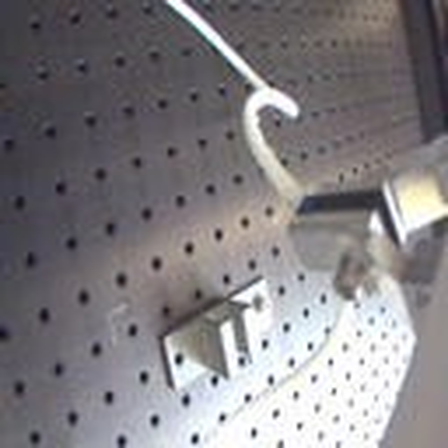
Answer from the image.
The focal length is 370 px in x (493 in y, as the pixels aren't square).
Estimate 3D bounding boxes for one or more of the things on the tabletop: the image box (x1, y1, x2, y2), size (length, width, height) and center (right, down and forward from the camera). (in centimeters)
metal bracket: [161, 280, 273, 388], [9.0, 4.4, 2.9], [0.7, 6.2, 24.4] cm

